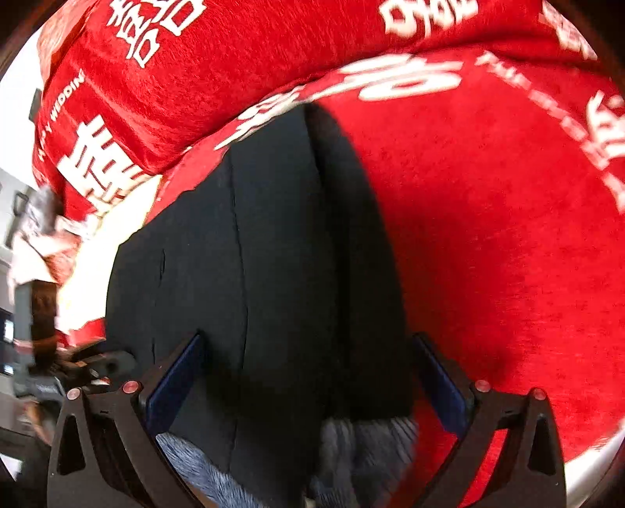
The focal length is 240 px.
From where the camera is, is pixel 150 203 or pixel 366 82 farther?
pixel 150 203

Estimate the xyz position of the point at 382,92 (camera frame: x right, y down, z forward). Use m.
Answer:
(0.084, -0.193, 0.206)

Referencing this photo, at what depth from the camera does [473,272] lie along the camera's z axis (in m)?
0.105

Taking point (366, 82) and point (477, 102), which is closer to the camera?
point (477, 102)

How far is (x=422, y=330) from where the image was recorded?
0.360 feet

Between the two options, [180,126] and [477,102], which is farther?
[180,126]

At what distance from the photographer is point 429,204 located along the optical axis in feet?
0.428

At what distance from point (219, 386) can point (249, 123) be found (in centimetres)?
36.2

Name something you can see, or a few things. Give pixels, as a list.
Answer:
- pants (273,254)

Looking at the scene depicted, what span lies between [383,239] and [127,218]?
61.1 cm

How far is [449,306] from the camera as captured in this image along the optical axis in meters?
0.106

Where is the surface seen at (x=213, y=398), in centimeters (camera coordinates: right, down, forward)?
(-5.1, 7.3, 11.1)

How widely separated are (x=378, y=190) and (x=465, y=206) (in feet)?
0.195

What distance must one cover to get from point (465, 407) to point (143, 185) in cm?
73.0

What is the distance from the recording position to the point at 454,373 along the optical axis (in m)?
0.073

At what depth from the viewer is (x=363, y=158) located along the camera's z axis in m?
0.171

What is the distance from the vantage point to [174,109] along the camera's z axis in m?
0.340

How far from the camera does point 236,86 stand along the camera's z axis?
314 millimetres
